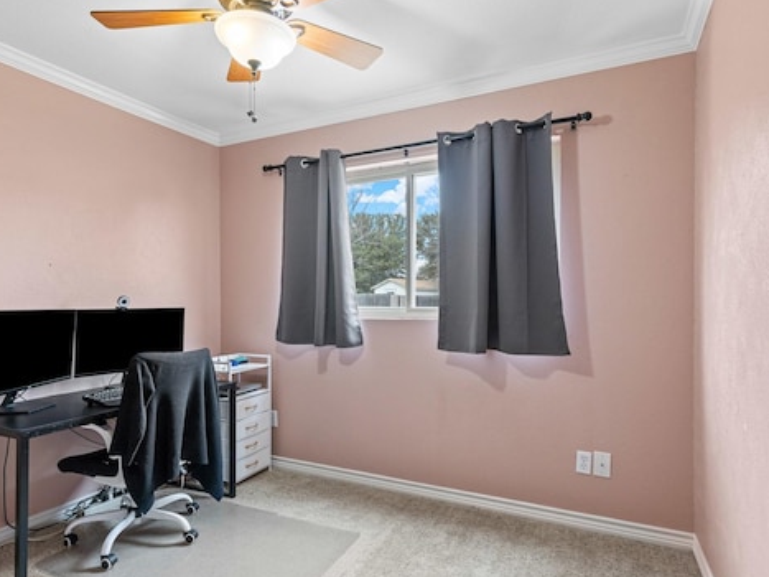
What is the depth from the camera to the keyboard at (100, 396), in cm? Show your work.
Edges: (83, 399), (122, 393)
Actual size across the view: about 19.8 cm
Size in pixels = sqrt((122 - 83)^2 + (399 - 393)^2) = 39 px
Focal length: about 490 px
Distance = focal length * actual size / size in pixels = 490 * 19.8 / 39 = 248.8 cm
